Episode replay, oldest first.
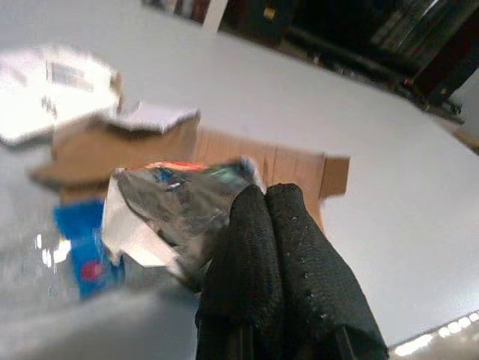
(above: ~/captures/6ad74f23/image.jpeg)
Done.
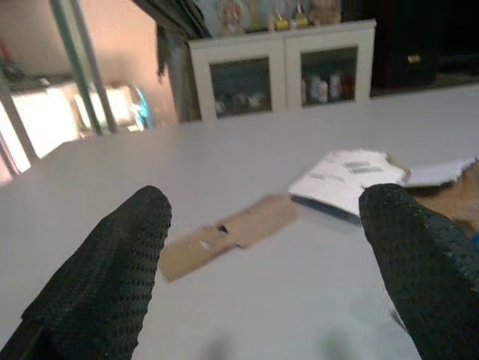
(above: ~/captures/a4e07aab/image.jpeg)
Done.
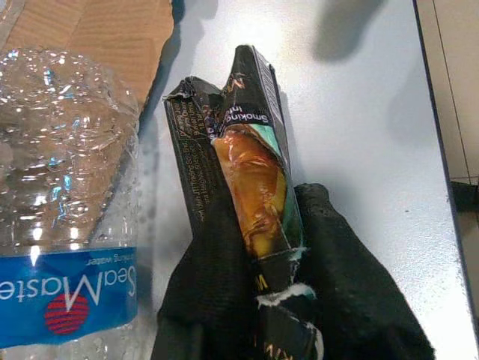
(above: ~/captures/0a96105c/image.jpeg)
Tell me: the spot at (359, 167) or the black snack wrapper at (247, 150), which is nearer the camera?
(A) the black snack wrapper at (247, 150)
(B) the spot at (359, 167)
A
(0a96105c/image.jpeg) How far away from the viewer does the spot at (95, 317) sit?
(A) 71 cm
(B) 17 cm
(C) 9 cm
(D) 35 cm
C
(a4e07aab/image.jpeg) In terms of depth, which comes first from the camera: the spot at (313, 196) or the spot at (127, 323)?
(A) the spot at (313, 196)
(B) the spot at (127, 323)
B
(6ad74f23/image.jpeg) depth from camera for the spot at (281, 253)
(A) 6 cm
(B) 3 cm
A
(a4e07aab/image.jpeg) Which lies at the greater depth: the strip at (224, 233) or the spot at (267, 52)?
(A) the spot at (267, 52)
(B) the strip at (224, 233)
A
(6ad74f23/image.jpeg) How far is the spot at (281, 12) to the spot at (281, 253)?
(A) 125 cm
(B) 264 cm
A
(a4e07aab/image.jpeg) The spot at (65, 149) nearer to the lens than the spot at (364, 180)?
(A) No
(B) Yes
A
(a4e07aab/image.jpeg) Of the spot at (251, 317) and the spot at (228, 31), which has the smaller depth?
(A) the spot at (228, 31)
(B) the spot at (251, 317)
B
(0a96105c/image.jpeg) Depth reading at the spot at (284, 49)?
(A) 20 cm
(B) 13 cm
B
